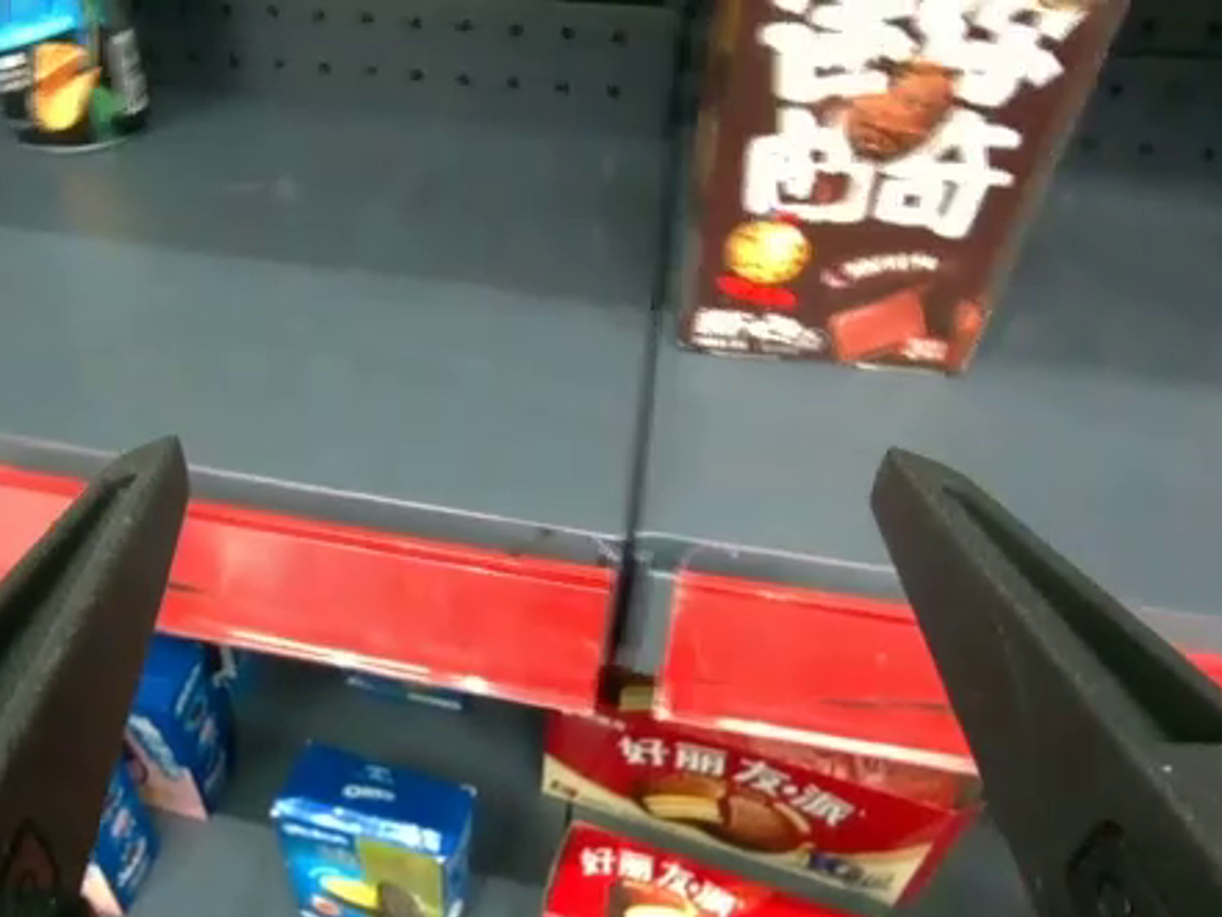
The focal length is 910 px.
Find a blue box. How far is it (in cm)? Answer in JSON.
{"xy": [369, 818], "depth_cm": 48.5}
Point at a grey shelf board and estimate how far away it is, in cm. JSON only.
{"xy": [1151, 414], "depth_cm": 29.5}
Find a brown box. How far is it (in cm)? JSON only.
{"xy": [893, 106], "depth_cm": 26.3}
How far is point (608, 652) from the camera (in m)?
0.26
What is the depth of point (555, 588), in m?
0.25
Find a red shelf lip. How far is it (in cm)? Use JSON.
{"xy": [799, 663], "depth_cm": 24.7}
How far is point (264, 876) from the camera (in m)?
0.58
